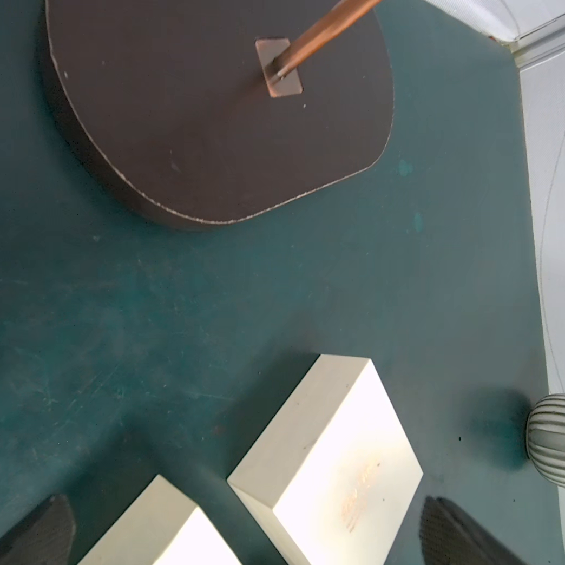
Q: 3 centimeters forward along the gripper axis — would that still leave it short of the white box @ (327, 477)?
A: yes
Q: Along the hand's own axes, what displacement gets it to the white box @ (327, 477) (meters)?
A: right 0.037 meters, then down 0.054 meters, then forward 0.059 meters
